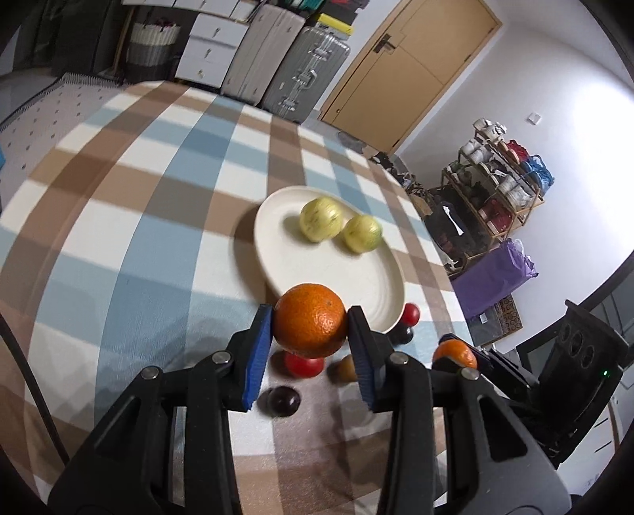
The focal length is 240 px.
At which pixel can you see a cream plate, and how far away, in centimeters? -> 317,269, 26.4 centimetres
Estimate how far from the lens the spot at pixel 167,259 is. In centimeters, please. Just the number. -> 18.3
For this image, is the spot at pixel 386,103 less than 80 centimetres away from the camera? Answer yes or no. -> No
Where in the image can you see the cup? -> Not in this picture
